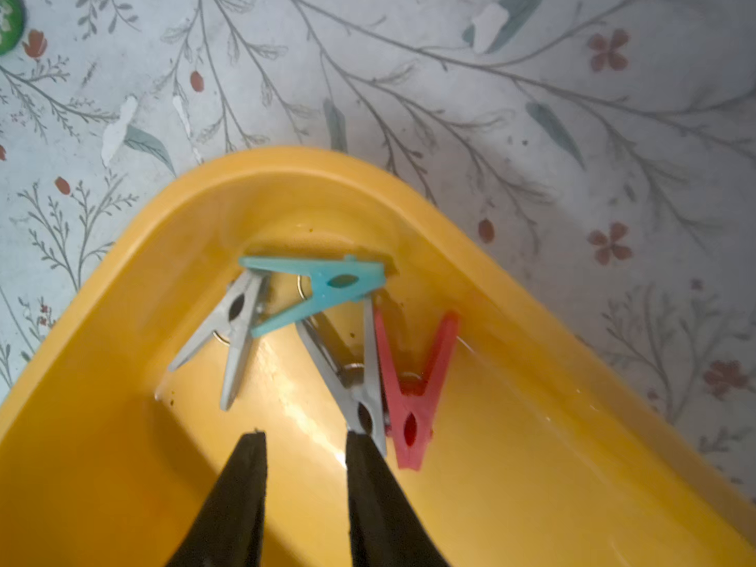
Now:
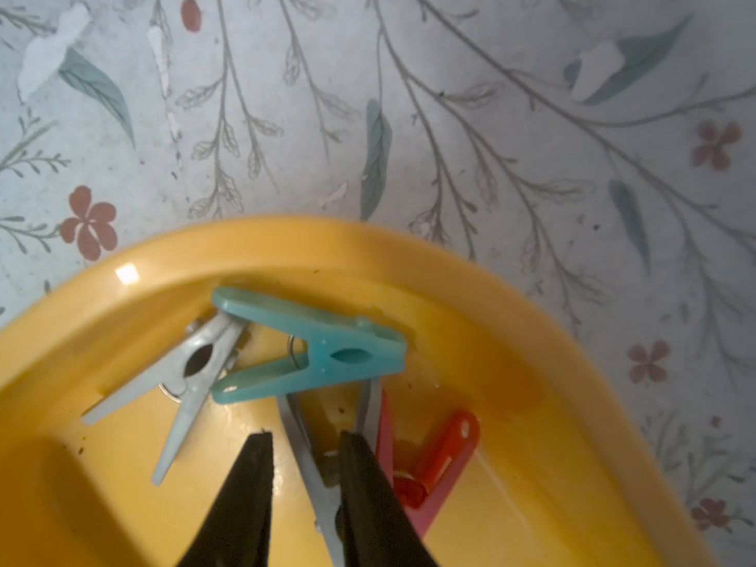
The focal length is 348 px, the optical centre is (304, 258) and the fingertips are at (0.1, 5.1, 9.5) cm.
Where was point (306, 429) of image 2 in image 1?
[326, 351]
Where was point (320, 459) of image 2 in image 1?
[340, 371]
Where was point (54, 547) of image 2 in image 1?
[162, 478]
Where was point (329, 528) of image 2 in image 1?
[355, 427]
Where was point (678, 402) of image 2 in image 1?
[651, 274]
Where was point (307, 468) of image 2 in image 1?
[330, 381]
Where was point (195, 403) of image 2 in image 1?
[240, 339]
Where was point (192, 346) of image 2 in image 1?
[230, 297]
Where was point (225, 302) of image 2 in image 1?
[246, 260]
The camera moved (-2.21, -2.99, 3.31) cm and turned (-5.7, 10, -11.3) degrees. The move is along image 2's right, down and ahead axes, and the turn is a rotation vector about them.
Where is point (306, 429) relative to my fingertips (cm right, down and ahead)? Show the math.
In image 1: (326, 351)
Lens distortion: small
Without the rotation = (326, 351) rotated by (5.7, -10, 11.3) degrees = (250, 312)
Parallax in y = 312 - 429 = -117 px
Pixels from centre = 312 - 258 = 54 px
Depth = (focal length · move down - pixels from centre · move ahead) / parallax = (348 · (-2.99) - 54 · 3.31) / (-117) = (-1040.52 - 178.74) / (-117) = -1219.26 / (-117) = 10.4 cm
Right of the camera ≈ 0.0 cm
Down from the camera ≈ 4.8 cm
From the fingertips = (right, down, depth) - fingertips = (0.0, 4.8, 10.4) - (0.1, 5.1, 9.5) = (-0.1, -0.3, 0.9) cm
Would the fingertips close on that exact spot? maybe
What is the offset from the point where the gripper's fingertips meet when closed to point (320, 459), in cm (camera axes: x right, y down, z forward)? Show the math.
In image 1: (340, 371)
Lens distortion: small
Without the rotation = (340, 371) rotated by (5.7, -10, 11.3) degrees = (260, 333)
Parallax in y = 333 - 459 = -126 px
Pixels from centre = 333 - 258 = 75 px
Depth = (focal length · move down - pixels from centre · move ahead) / parallax = (348 · (-2.99) - 75 · 3.31) / (-126) = (-1040.52 - 248.25) / (-126) = -1288.77 / (-126) = 10.2 cm
Right of the camera ≈ 0.5 cm
Down from the camera ≈ 5.5 cm
From the fingertips = (right, down, depth) - fingertips = (0.5, 5.5, 10.2) - (0.1, 5.1, 9.5) = (0.4, 0.4, 0.7) cm
Would the fingertips close on that exact spot? yes
